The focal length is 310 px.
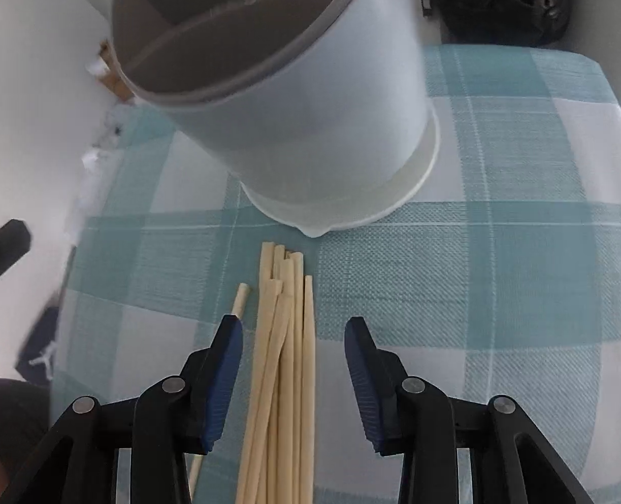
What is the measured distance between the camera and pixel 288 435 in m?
0.13

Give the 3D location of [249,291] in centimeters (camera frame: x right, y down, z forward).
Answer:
(-3.2, 2.1, 16.4)

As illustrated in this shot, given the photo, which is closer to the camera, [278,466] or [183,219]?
[278,466]

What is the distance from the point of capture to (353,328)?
0.11m

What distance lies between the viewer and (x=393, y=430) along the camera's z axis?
2.67 inches

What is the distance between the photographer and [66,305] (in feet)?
0.71

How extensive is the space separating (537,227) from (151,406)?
0.17m

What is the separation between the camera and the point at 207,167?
20.6 centimetres

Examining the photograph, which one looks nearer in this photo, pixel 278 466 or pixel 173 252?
pixel 278 466

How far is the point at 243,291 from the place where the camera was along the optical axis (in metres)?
0.16

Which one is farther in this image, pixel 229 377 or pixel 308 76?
pixel 229 377

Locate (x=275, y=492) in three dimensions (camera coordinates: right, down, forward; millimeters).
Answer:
(-15, 118, 119)

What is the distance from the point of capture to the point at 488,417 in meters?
0.07

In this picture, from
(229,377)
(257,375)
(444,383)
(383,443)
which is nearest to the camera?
(383,443)

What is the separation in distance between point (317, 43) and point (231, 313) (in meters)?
0.14

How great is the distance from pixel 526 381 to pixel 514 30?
13.92 inches

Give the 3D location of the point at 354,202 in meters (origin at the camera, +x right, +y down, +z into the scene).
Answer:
(0.019, -0.021, 0.133)

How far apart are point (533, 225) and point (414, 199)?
0.06 metres

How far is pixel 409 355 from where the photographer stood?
0.417 ft

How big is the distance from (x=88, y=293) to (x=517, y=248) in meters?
0.30

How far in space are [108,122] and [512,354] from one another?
1.24 metres

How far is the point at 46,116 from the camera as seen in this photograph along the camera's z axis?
0.66 m

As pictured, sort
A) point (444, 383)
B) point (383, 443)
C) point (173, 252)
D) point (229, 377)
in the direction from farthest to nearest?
point (173, 252) > point (444, 383) > point (229, 377) > point (383, 443)
